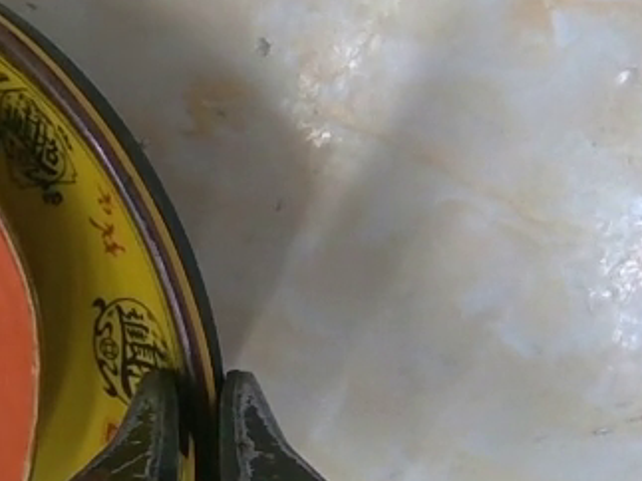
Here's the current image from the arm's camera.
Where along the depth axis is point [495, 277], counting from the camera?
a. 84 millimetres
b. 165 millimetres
b.
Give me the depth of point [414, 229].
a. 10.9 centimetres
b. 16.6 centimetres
b.
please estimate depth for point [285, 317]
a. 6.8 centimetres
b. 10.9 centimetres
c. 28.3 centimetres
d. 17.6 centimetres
d.
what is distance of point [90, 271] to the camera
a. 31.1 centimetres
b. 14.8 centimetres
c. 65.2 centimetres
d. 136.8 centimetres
b.
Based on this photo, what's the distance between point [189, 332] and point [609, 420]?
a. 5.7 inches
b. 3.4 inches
b.
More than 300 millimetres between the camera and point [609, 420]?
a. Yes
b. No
b.
